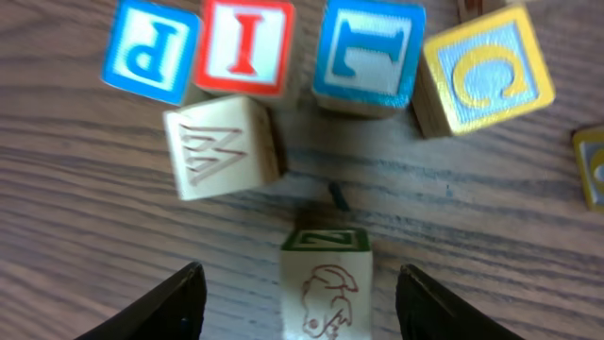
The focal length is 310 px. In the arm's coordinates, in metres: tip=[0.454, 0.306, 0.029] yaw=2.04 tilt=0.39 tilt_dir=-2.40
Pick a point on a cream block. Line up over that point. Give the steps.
Cream block: at (219, 136)
Spot straight below the gripper: (299, 279)
Offset right in the picture ≈ -0.026 m
Offset up in the picture ≈ 0.046 m
Picture right, in the arm's axes = (cos(yaw), sin(yaw)) = (cos(2.04), sin(2.04)) = (-0.452, 0.892)
Picture up, in the arm's axes = (-sin(yaw), cos(yaw)) = (-0.892, -0.452)
Move = offset right × picture right + offset up × picture up = -0.026 × (-0.452, 0.892) + 0.046 × (-0.892, -0.452) = (-0.029, -0.044) m
New position = tip + move = (0.454, 0.306) + (-0.029, -0.044) = (0.425, 0.262) m
Length of the move = √((-0.029)² + (-0.044)²) = 0.053 m
Already lined up (within 0.02 m)? 0.053 ≥ 0.02, so no
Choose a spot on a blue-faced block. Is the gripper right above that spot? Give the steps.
Blue-faced block: at (372, 31)
Spot straight below the gripper: (299, 279)
Offset right in the picture ≈ 0.021 m
Offset up in the picture ≈ 0.077 m
Picture right, in the arm's axes = (cos(yaw), sin(yaw)) = (cos(2.04), sin(2.04)) = (-0.452, 0.892)
Picture up, in the arm's axes = (-sin(yaw), cos(yaw)) = (-0.892, -0.452)
Move = offset right × picture right + offset up × picture up = 0.021 × (-0.452, 0.892) + 0.077 × (-0.892, -0.452) = (-0.078, -0.016) m
New position = tip + move = (0.454, 0.306) + (-0.078, -0.016) = (0.376, 0.290) m
Length of the move = √((-0.078)² + (-0.016)²) = 0.080 m
Lined up (within 0.02 m)? 0.080 ≥ 0.02, so no
